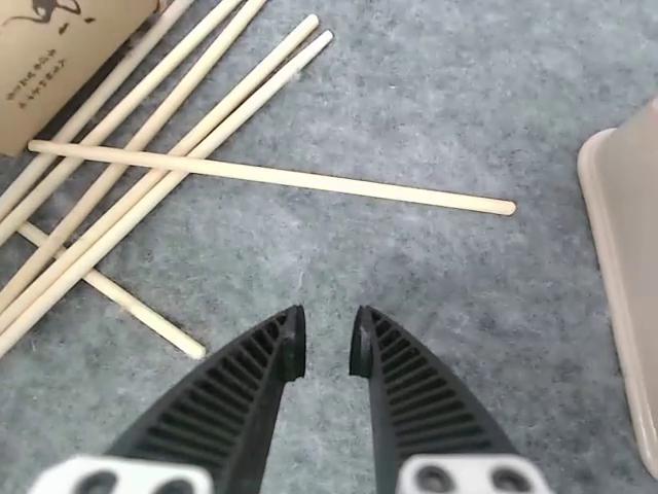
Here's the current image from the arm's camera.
point (565, 225) distance from lens ... 8 inches
straight-line distance point (56, 193) to point (571, 72) ... 9 inches
point (565, 225)–point (448, 339) distance ... 3 inches
